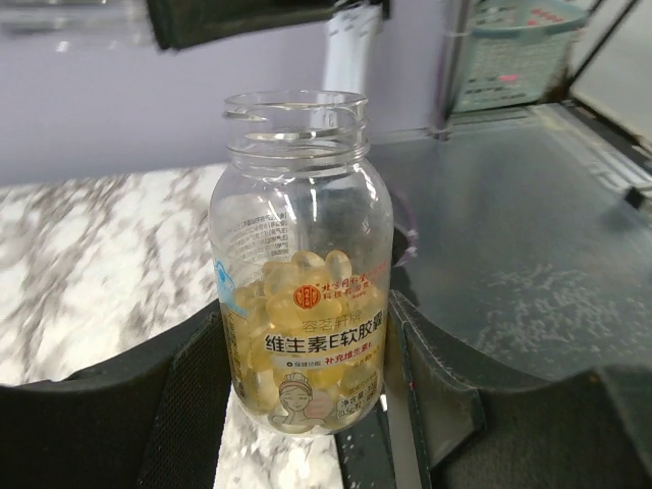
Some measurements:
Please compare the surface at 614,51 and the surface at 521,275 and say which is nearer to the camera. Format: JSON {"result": "surface at 521,275"}
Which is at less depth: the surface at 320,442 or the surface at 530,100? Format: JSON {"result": "surface at 320,442"}
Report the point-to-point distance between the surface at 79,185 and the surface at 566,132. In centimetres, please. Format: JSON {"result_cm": 89.5}
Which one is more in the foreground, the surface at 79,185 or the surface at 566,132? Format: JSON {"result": "surface at 79,185"}
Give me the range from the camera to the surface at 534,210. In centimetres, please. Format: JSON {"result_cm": 60.2}
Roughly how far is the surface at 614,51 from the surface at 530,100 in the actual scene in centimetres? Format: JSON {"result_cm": 180.0}
